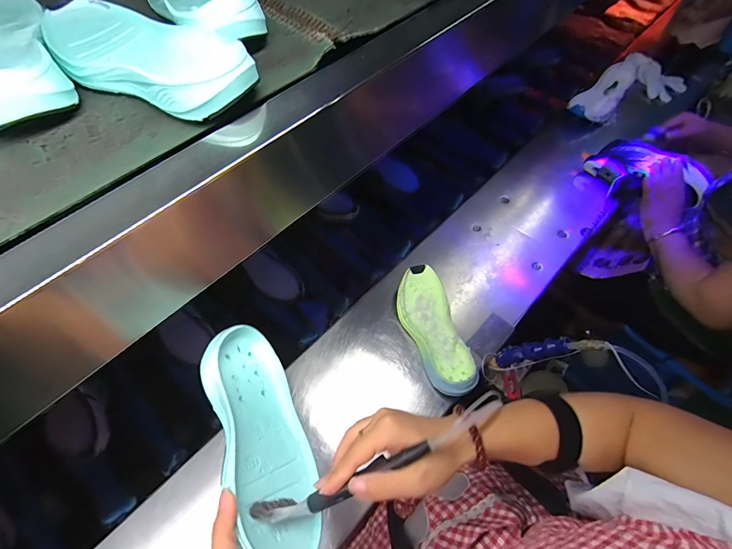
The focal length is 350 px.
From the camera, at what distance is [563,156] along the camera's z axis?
2.914ft

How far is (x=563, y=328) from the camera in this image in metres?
1.13

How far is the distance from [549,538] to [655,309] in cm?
74.1

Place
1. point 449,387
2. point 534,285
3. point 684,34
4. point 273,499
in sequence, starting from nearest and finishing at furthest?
point 273,499 → point 449,387 → point 534,285 → point 684,34

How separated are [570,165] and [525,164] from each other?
0.10 metres

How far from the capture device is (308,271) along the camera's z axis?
74.1 centimetres

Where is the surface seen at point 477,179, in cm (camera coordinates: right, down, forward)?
(29.5, -25.1, 93.9)

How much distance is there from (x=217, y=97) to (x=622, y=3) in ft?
5.48

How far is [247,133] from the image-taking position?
309 millimetres

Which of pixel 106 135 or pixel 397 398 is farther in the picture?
pixel 397 398

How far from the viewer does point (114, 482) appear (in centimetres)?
56.2

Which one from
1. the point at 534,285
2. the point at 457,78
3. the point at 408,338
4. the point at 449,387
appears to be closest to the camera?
the point at 449,387

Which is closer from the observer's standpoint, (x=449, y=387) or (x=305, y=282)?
(x=449, y=387)

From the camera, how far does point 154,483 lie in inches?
22.72

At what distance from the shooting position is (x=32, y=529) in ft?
1.73

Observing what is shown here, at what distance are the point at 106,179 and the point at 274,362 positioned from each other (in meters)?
0.23

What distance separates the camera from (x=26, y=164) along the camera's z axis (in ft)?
0.88

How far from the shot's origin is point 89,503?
55.5 centimetres

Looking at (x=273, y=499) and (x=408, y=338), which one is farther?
(x=408, y=338)

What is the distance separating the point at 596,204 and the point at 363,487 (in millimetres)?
795

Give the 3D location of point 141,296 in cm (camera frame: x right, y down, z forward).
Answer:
(-27.5, 2.8, 43.4)

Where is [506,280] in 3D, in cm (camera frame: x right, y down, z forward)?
(26.8, 1.2, 67.6)

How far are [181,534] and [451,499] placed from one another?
15.24 inches
